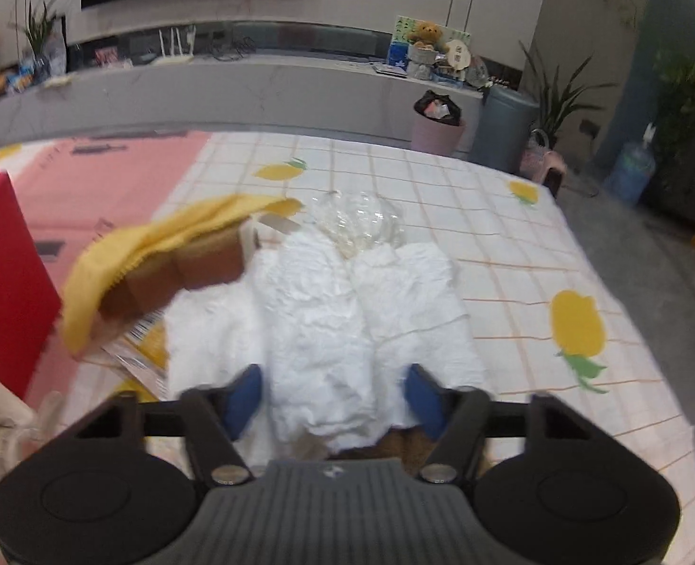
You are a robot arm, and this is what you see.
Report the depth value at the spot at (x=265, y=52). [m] 1.445 metres
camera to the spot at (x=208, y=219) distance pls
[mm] 199 millimetres
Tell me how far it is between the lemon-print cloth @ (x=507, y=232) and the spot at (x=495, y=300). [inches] 4.6 inches
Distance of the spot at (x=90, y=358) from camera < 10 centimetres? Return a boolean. false
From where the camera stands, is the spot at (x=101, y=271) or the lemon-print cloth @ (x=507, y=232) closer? the spot at (x=101, y=271)
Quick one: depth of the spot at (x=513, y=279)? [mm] 300 millimetres
